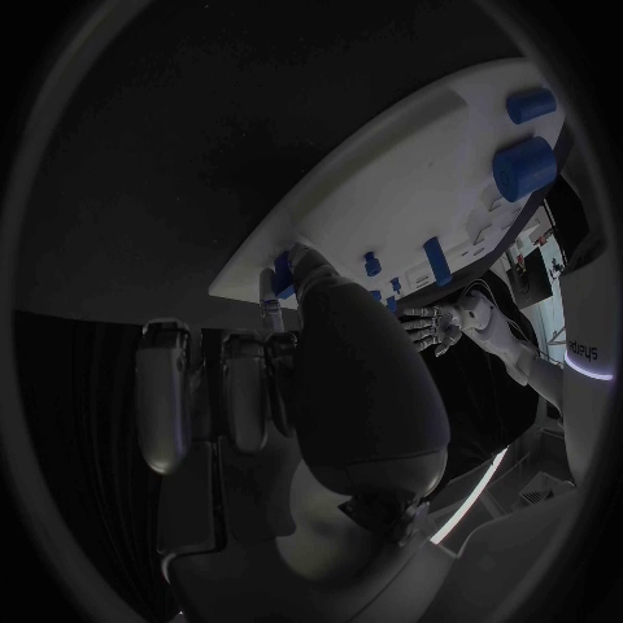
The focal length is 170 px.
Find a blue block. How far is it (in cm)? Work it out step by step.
Location: (435, 256)
Endpoints: (429, 240), (445, 283)
Size in the image = sqrt((445 - 429)^2 + (283 - 240)^2) = 46 px
Actual size: about 3.7 cm
Distance = focal length * actual size / size in the image = 170 * 3.7 / 46 = 13.7 cm
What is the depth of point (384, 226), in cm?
11.5
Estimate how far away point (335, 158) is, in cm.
7.8
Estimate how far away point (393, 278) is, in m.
0.257
